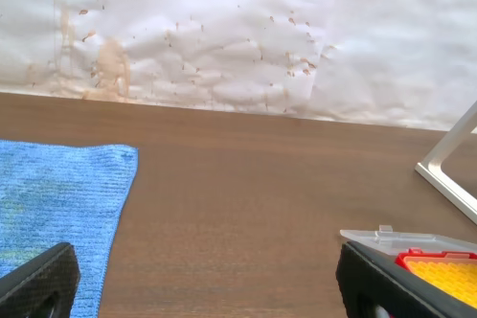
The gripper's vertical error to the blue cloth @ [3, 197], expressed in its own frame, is 0.127m down.
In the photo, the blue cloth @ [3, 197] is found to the left of the gripper.
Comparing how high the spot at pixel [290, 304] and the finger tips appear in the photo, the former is lower.
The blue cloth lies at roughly 0.339m from the camera.
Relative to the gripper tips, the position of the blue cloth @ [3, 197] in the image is higher.
